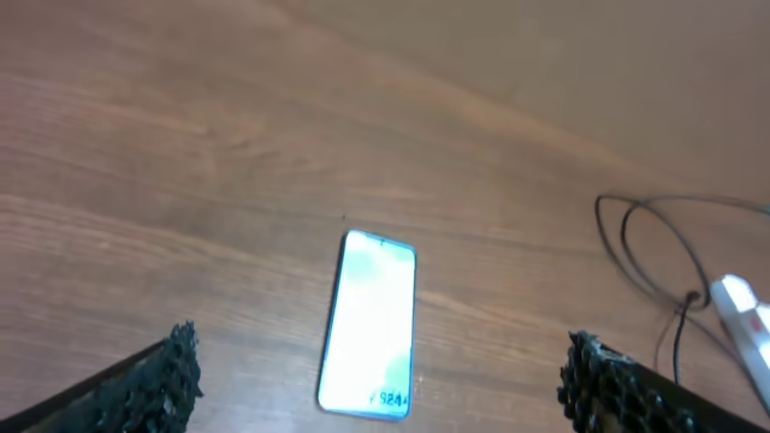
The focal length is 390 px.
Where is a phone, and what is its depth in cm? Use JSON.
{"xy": [365, 384], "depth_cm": 30.8}
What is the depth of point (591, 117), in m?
0.665
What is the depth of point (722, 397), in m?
0.474
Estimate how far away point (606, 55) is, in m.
0.574
